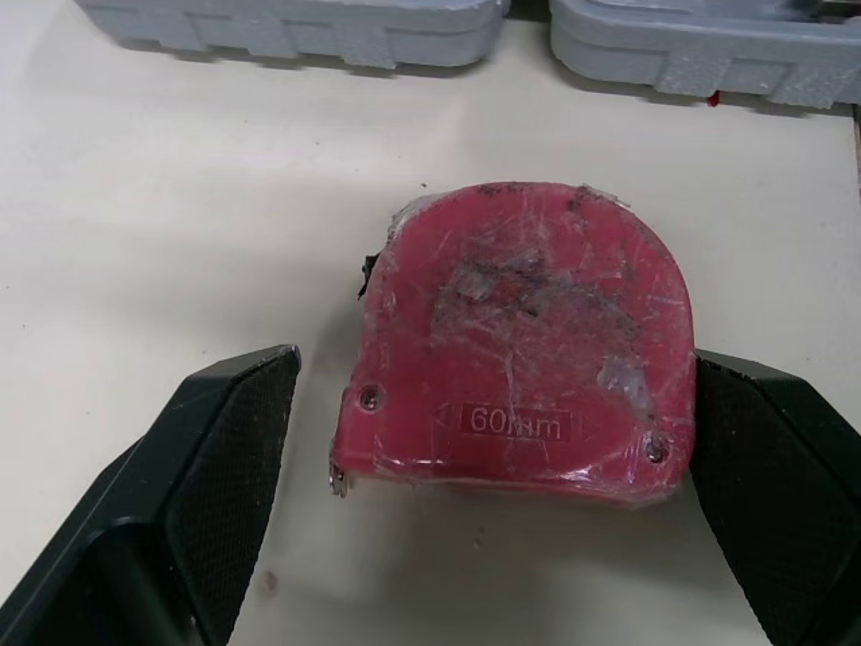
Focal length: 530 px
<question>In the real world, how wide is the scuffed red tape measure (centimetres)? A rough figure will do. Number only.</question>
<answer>5</answer>
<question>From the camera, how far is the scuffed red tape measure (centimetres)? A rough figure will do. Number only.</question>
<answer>8</answer>
